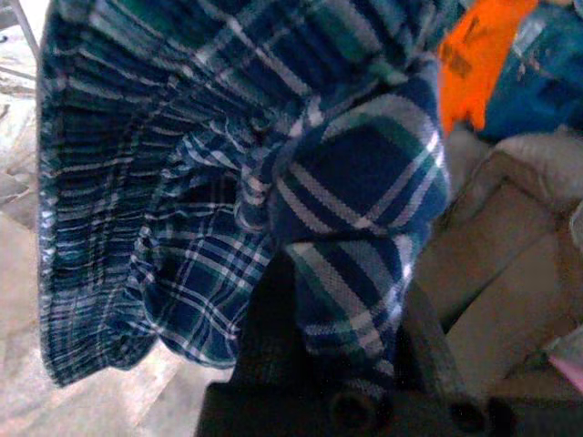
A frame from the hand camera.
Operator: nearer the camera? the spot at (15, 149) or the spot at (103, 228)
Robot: the spot at (103, 228)
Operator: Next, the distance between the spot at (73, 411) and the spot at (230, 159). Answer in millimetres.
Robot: 739mm
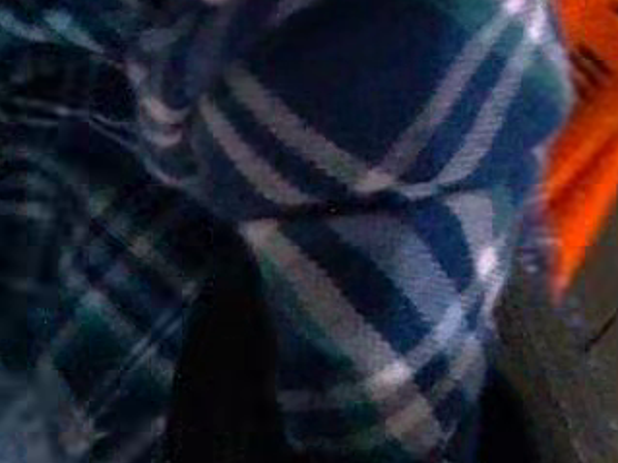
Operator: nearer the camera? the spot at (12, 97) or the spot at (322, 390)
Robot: the spot at (322, 390)
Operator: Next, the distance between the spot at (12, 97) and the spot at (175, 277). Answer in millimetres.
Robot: 40mm
